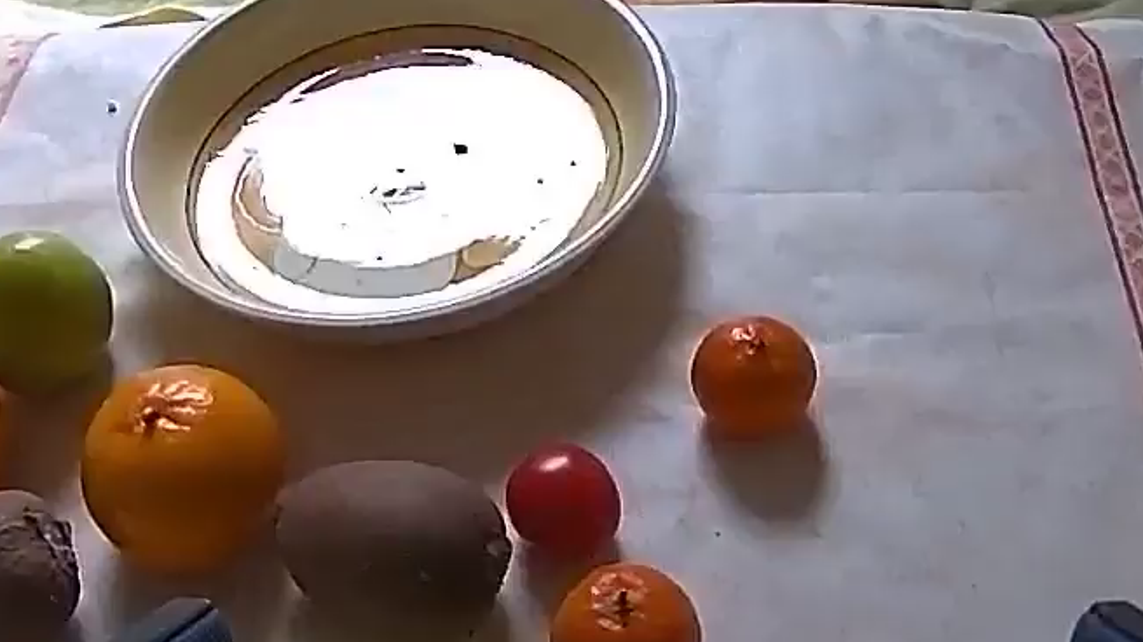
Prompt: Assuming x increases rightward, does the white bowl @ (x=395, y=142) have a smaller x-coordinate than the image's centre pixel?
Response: yes

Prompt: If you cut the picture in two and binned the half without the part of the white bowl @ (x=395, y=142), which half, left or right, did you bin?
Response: right

